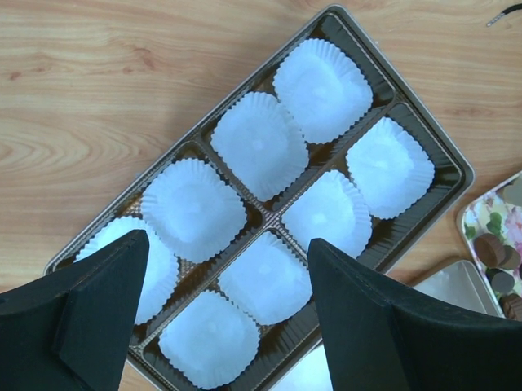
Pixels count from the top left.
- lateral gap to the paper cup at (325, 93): 8.7 cm right.
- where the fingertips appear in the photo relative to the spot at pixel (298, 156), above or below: Below.
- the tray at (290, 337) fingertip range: 20.5 cm.
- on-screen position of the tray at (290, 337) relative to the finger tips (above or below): Below.
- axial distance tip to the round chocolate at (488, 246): 11.1 cm.
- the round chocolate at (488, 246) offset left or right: 25.9 cm right.
